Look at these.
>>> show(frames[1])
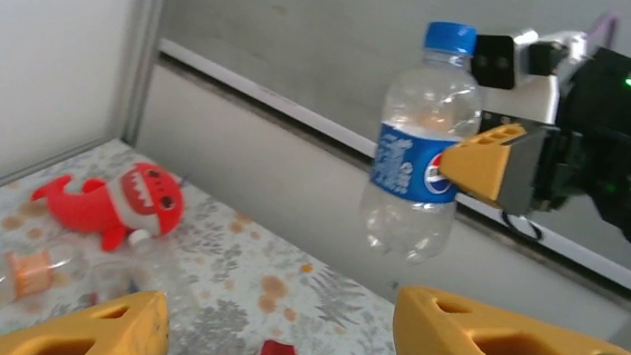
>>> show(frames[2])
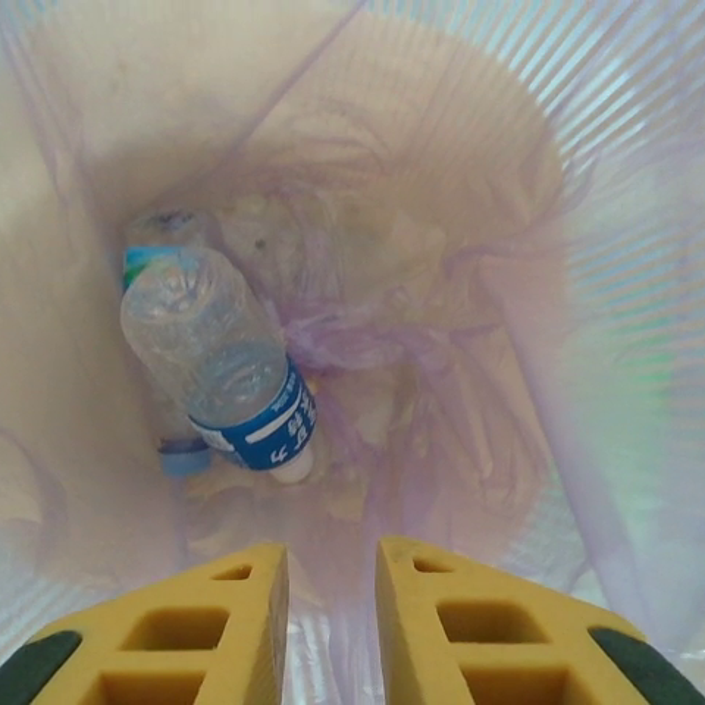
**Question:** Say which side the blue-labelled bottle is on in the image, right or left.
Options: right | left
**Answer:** left

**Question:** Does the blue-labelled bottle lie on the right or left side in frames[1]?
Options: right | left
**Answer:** right

